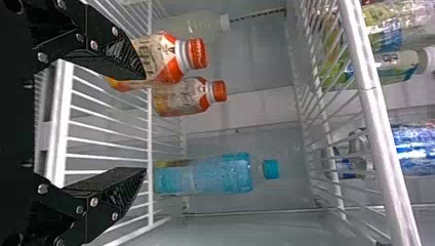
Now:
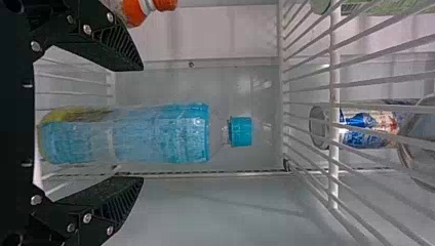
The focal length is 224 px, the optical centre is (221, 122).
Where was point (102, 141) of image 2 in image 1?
[186, 178]
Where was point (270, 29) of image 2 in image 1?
[290, 102]
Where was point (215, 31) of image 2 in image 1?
[252, 107]
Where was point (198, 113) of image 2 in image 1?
[242, 157]
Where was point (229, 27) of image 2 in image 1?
[261, 103]
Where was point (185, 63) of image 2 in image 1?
[232, 130]
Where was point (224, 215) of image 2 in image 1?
[265, 230]
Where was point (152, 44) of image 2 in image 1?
[210, 120]
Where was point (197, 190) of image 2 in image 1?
[246, 220]
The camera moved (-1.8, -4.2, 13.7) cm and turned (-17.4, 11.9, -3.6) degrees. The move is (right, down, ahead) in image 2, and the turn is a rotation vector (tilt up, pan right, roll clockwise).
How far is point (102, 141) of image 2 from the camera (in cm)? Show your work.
In image 1: (186, 178)
Lens distortion: small
Without the rotation = (186, 178) rotated by (17.4, -11.9, 3.6) degrees = (136, 106)
Parallax in y = 106 - 141 = -35 px
Pixels from centre = 106 - 122 = -16 px
Depth = (focal length * move down - pixels from centre * move ahead) / parallax = (224 * (-4.2) - (-16) * 13.7) / (-35) = (-940.8 - (-219.2)) / (-35) = -721.6 / (-35) = 20.6 cm
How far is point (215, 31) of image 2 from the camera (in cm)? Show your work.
In image 1: (252, 107)
Lens distortion: small
Without the rotation = (252, 107) rotated by (17.4, -11.9, 3.6) degrees = (209, 36)
Parallax in x = 209 - 215 = -6 px, too small to triangulate
Depth by eye ~ 36.5 cm
